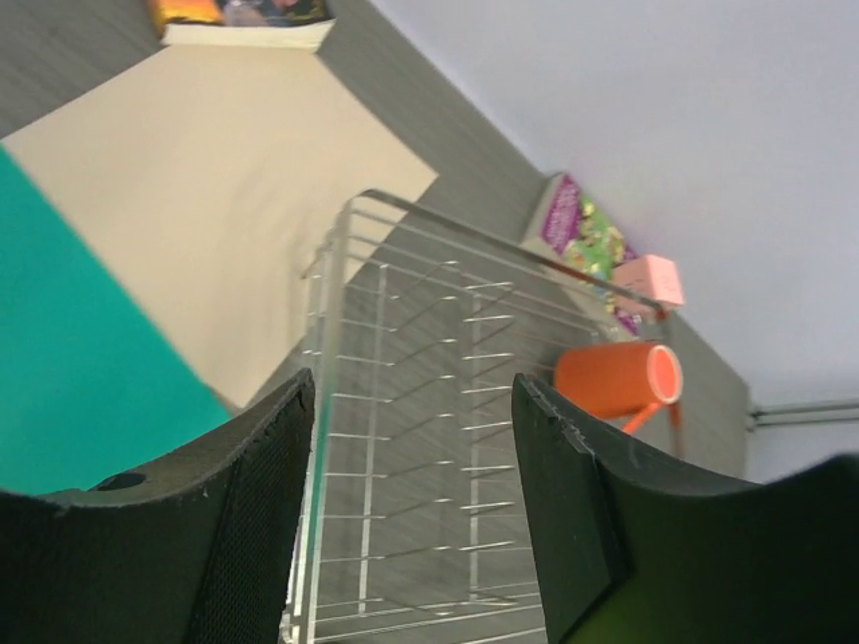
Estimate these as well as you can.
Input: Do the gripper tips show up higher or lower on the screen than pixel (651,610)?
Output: higher
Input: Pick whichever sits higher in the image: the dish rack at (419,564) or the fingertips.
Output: the fingertips
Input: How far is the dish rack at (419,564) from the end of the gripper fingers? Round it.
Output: 36 centimetres
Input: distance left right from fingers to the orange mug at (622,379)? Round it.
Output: 19 centimetres to the right
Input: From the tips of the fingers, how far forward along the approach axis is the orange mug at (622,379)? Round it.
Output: 20 centimetres
